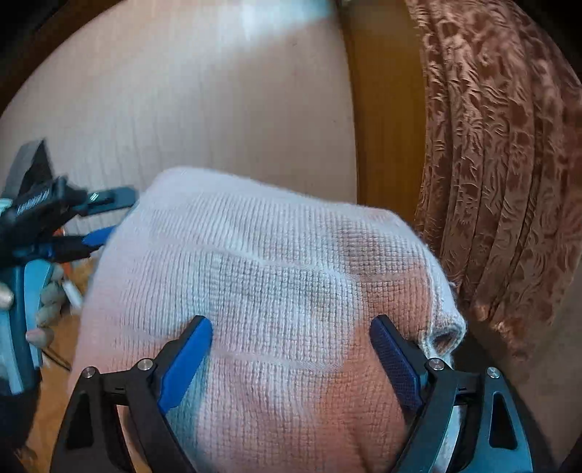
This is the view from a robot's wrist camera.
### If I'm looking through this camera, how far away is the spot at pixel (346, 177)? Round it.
around 49 inches

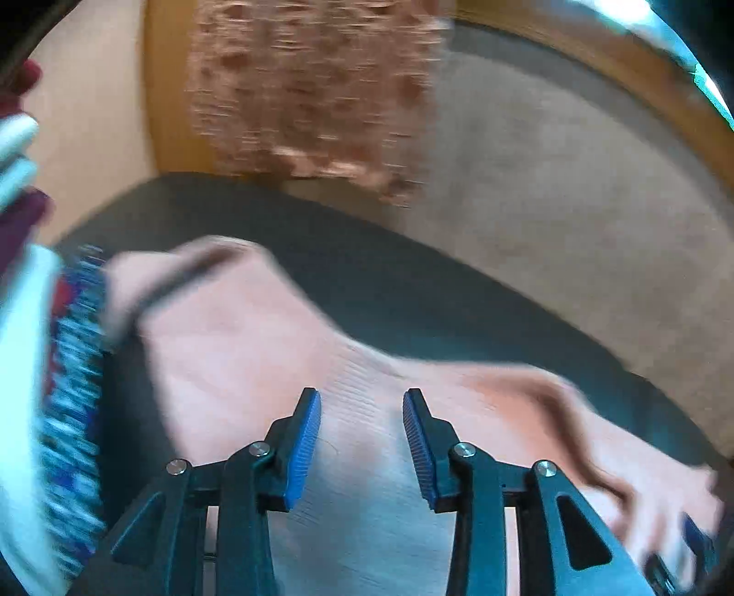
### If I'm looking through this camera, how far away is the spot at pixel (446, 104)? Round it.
around 13 inches

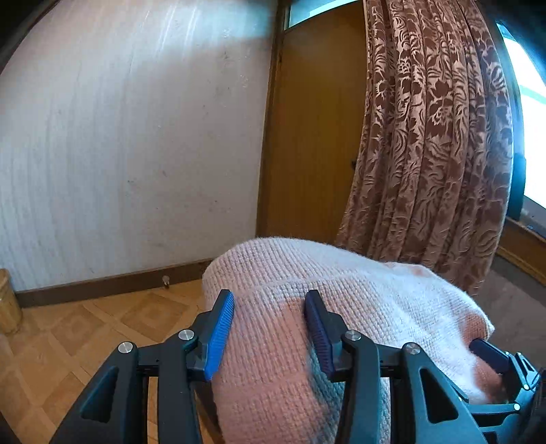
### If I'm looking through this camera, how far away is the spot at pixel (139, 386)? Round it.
around 2 inches

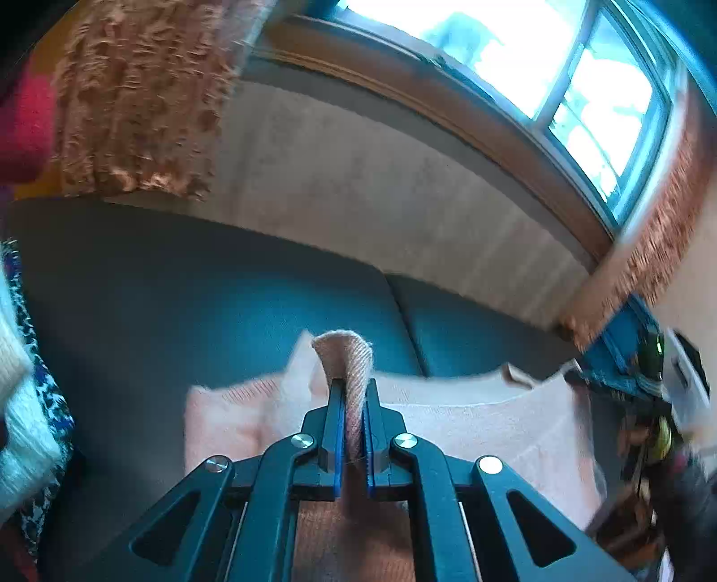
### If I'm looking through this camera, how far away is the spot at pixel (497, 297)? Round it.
around 35 inches

